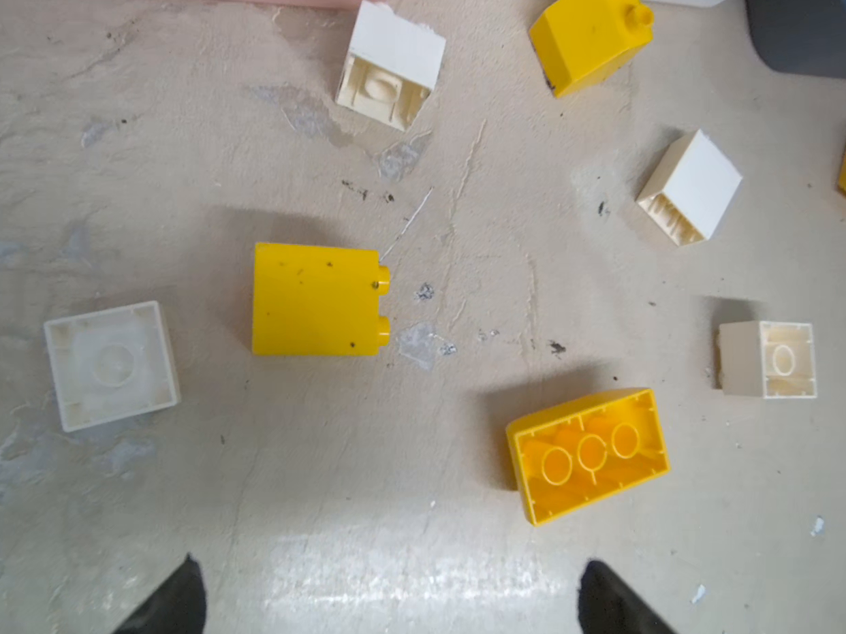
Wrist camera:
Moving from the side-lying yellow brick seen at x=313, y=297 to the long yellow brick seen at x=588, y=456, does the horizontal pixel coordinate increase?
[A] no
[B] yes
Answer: B
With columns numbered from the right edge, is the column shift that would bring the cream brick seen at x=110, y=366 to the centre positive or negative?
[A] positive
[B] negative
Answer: B
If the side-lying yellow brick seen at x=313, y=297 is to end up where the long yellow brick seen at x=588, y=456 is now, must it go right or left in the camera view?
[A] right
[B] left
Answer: A
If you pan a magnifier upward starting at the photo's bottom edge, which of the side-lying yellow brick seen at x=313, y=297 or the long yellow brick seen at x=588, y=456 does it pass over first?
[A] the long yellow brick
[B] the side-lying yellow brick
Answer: A
